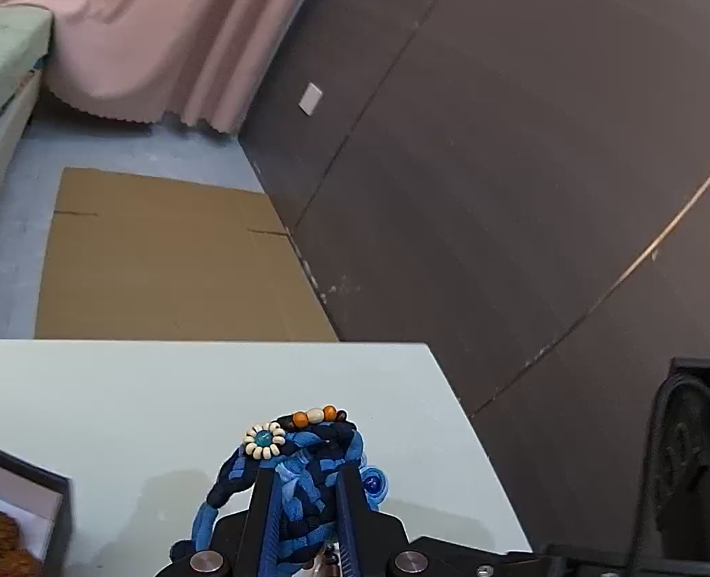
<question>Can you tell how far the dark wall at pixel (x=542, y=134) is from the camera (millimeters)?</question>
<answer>652</answer>
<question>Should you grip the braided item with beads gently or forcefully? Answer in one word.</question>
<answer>Gently</answer>
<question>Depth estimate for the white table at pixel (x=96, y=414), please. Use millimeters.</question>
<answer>176</answer>
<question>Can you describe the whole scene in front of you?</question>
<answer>A blue and black braided item decorated with beads is between my gripper's jaws, over a white tabletop with part of a dark-edged box at the left. Beyond the table, a flat piece of cardboard lies on the grey floor near a pink curtain. A dark brown wall with visible seams runs along the right side.</answer>
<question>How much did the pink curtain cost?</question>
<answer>I can't tell the curtain's price from this photo.</answer>
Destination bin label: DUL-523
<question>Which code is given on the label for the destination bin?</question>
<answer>The code is DUL-523.</answer>
